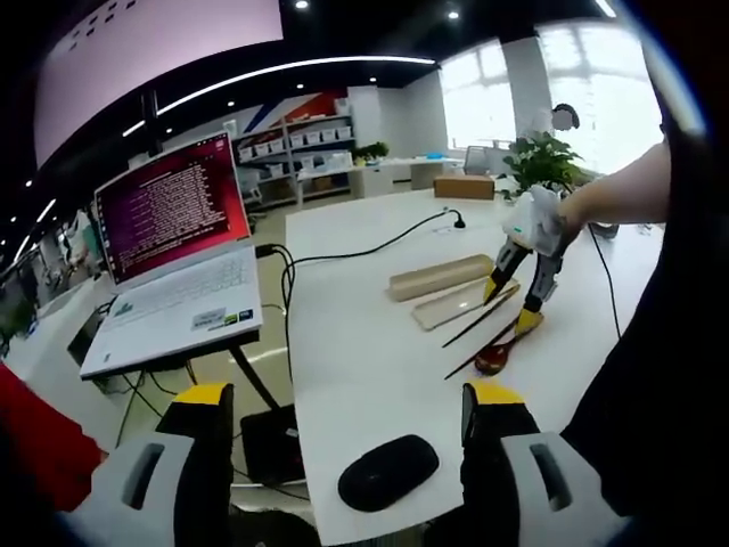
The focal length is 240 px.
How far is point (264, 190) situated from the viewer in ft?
16.73

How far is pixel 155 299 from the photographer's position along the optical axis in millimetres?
307

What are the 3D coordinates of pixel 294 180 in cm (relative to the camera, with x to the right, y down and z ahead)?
(-143.5, -217.2, 510.1)

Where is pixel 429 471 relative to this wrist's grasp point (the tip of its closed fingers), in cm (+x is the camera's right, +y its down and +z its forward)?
(7.1, 13.3, 3.8)

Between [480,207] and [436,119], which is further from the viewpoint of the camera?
[436,119]

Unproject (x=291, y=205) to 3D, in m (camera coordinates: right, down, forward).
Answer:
(-1.478, -1.560, 5.105)

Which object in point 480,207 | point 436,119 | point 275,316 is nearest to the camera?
point 480,207

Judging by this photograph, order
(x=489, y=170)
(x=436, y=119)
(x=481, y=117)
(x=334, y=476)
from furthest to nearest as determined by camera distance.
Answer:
(x=436, y=119) > (x=481, y=117) > (x=489, y=170) > (x=334, y=476)

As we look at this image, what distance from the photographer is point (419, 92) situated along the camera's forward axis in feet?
13.39

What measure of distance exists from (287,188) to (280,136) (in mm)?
1315

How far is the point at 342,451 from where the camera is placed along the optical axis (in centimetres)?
20.9

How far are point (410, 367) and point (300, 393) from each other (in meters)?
0.15

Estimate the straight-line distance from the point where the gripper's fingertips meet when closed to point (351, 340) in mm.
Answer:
244

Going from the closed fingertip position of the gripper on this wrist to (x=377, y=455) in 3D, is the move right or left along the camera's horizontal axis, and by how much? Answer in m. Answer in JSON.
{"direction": "right", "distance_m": 0.022}

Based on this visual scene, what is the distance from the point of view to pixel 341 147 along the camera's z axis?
4.99m

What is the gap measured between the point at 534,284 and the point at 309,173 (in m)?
3.47

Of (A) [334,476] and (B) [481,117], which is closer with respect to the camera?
(A) [334,476]

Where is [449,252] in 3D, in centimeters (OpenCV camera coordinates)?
(23.1, -5.7, 56.8)

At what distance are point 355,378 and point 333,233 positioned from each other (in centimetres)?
56.8

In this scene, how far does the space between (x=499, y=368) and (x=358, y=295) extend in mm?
289

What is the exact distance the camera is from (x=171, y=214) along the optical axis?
355 mm

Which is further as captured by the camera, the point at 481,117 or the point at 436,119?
the point at 436,119

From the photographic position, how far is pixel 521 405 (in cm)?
7.4

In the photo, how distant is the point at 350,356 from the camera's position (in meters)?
0.34

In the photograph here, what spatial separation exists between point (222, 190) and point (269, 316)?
5.369 feet

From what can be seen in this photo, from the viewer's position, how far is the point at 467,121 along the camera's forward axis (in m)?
3.15

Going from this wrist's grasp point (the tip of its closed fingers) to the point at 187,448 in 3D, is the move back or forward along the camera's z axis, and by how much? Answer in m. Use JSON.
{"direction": "back", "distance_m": 0.078}
